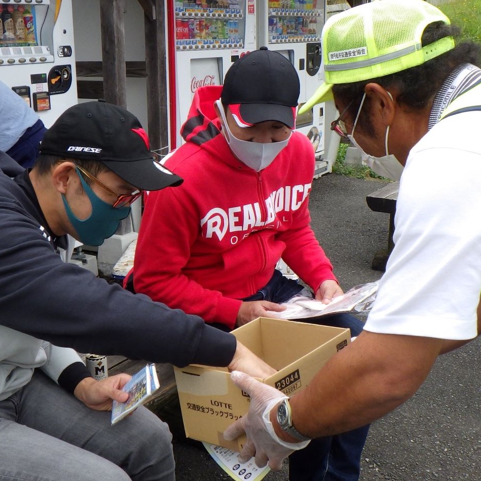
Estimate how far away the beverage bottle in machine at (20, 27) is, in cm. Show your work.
Edge pixels: (18, 5), (20, 45)
Real size ≈ 24.7 cm
Size in the image = √((20 - 18)² + (45 - 5)²) = 40 px
Focal length ≈ 660 px
Depth = focal length · real size / size in the image = 660 · 24.7 / 40 = 407.6 cm
